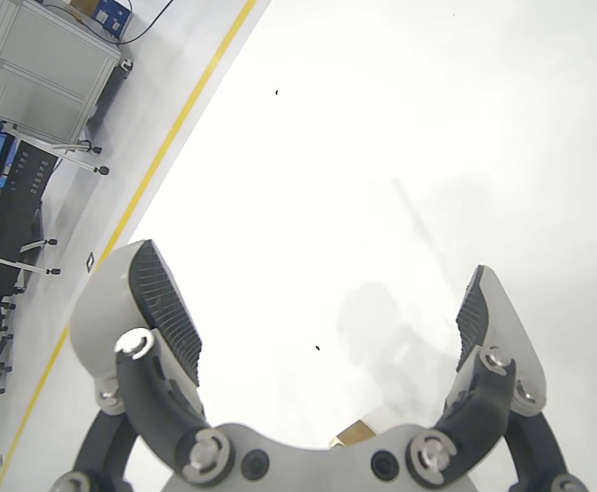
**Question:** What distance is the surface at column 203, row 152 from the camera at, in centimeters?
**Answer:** 35.2 cm

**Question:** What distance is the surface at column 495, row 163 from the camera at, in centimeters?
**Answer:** 17.1 cm

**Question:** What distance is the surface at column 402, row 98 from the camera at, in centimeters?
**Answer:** 21.7 cm

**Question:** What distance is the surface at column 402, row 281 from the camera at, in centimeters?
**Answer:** 19.4 cm

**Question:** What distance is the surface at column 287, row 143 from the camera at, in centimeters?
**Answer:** 27.7 cm

